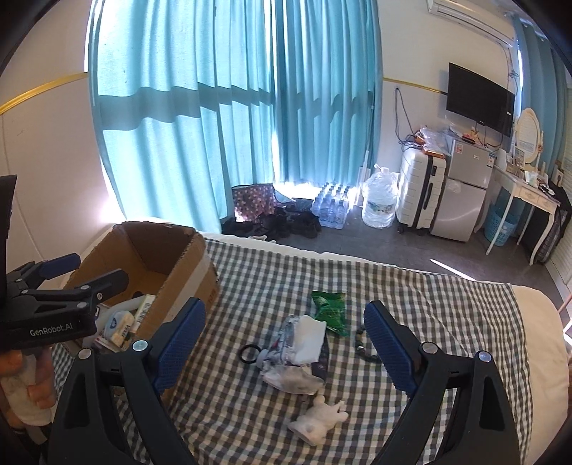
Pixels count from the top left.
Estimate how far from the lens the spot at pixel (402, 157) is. ~59.8 inches
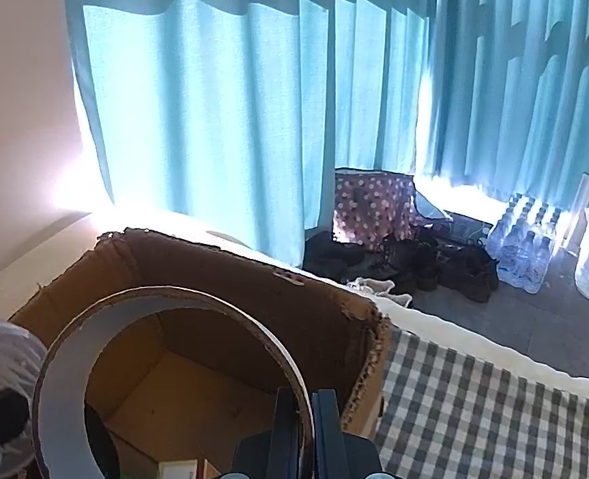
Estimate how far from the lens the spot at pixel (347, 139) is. ~60.8 inches
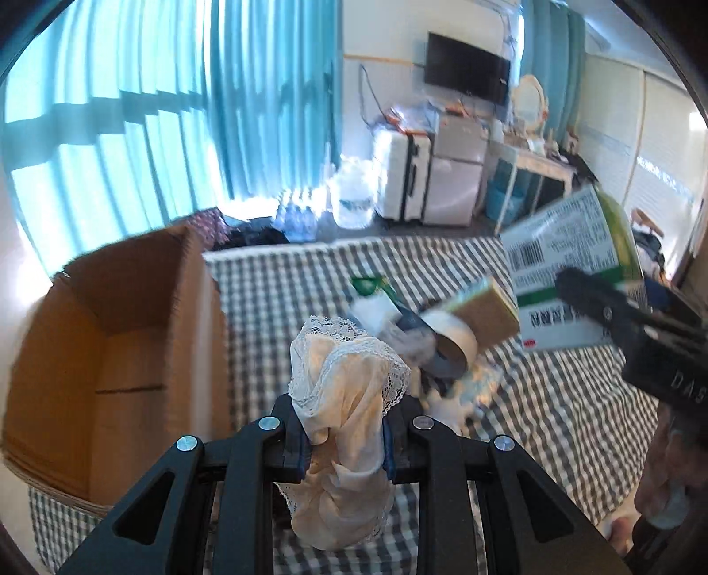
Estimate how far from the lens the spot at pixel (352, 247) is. ~16.8 inches
